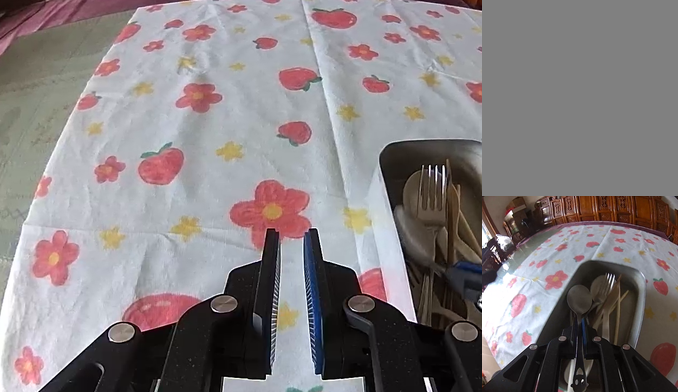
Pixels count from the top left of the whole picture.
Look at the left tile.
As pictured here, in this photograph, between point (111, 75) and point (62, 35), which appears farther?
point (62, 35)

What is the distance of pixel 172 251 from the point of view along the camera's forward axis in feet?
0.92

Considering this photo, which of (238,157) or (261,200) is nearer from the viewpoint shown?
(261,200)

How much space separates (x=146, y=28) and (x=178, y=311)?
484mm

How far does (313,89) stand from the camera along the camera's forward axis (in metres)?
0.38

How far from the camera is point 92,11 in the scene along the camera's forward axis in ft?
2.92

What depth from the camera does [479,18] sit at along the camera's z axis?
49.4 cm

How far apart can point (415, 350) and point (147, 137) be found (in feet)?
1.14

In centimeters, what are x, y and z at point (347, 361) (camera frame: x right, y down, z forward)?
(2.3, 4.0, 6.9)

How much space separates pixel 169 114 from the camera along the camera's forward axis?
0.38m

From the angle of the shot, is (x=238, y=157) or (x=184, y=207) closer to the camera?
(x=184, y=207)

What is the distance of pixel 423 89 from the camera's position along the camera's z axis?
367 millimetres

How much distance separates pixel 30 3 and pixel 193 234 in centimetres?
152.4

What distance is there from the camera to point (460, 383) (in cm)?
4.9

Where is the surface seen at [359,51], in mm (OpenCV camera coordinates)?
(168, -207, 425)

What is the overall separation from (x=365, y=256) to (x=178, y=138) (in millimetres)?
226

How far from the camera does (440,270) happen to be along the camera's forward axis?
0.729 ft
